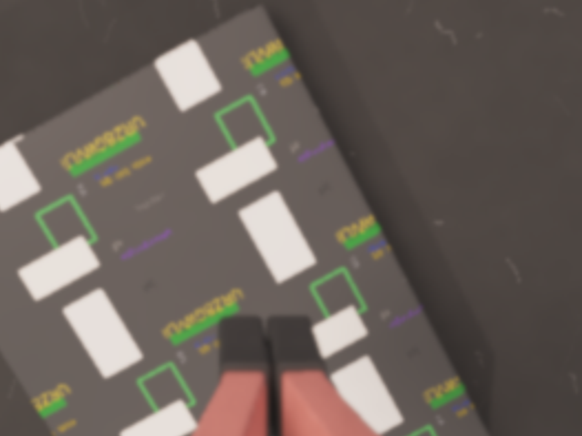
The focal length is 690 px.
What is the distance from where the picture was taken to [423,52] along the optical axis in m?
0.23

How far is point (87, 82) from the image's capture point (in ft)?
0.69

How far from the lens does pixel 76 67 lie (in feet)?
0.68

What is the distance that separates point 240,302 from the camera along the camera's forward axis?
8.69 inches

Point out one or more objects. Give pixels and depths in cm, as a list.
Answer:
- book (180, 246): 21.2 cm

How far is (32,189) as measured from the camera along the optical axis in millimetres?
199

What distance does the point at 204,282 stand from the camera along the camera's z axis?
217mm
